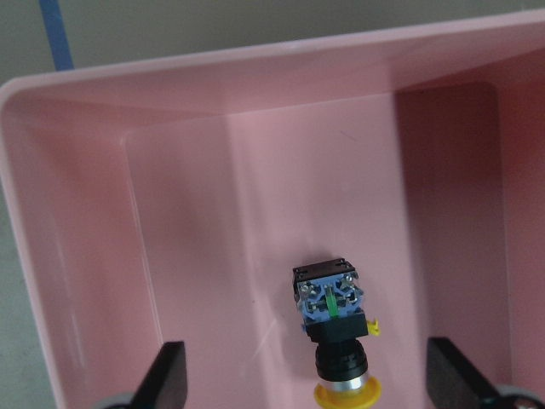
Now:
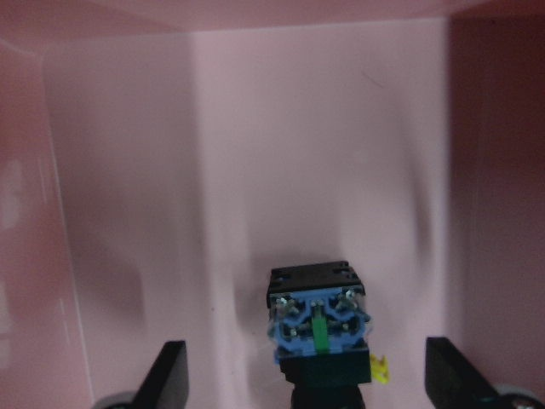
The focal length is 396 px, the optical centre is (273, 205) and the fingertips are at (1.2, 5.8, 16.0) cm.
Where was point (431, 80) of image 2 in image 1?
[387, 133]
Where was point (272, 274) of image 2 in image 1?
[294, 272]
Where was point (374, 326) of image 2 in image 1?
[366, 297]
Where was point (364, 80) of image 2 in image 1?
[343, 136]
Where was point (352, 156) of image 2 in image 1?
[339, 187]
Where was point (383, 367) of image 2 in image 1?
[375, 325]
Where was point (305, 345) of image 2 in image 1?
[323, 314]
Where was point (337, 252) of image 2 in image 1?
[336, 253]
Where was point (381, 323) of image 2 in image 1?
[370, 295]
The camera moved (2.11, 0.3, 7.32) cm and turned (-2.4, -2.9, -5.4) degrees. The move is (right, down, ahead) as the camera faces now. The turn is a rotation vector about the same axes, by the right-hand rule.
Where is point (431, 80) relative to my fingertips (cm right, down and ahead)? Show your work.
In image 1: (387, 133)
Lens distortion: small
Without the rotation = (387, 133) rotated by (2.4, 2.9, 5.4) degrees = (417, 127)
Disparity in y = 127 - 80 = 47 px
Pixels from centre = 127 - 205 = -78 px
Depth = (focal length * move down - pixels from centre * move ahead) / disparity = (396 * 0.3 - (-78) * 7.32) / 47 = (118.8 - (-570.96)) / 47 = 689.76 / 47 = 14.7 cm
Right of the camera = (x - centre x) * depth / focal length = (431 - 273) * 14.7 / 396 = 5.9 cm
Down from the camera = (y - centre y) * depth / focal length = (80 - 205) * 14.7 / 396 = -4.6 cm
From the fingertips = (right, down, depth) - fingertips = (5.9, -4.6, 14.7) - (1.2, 5.8, 16.0) = (4.7, -10.4, -1.3) cm
Between the fingers? no
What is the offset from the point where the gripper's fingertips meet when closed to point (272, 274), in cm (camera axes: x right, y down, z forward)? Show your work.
In image 1: (294, 272)
Lens distortion: small
Without the rotation = (294, 272) rotated by (2.4, 2.9, 5.4) degrees = (308, 258)
Disparity in x = 308 - 272 = 36 px
Pixels from centre = 308 - 273 = 35 px
Depth = (focal length * move right - pixels from centre * move ahead) / disparity = (396 * 2.11 - 35 * 7.32) / 36 = (835.56 - 256.2) / 36 = 579.36 / 36 = 16.1 cm
Right of the camera = (x - centre x) * depth / focal length = (272 - 273) * 16.1 / 396 = 0.0 cm
Down from the camera = (y - centre y) * depth / focal length = (274 - 205) * 16.1 / 396 = 2.8 cm
From the fingertips = (right, down, depth) - fingertips = (0.0, 2.8, 16.1) - (1.2, 5.8, 16.0) = (-1.2, -3.0, 0.1) cm
Between the fingers? no
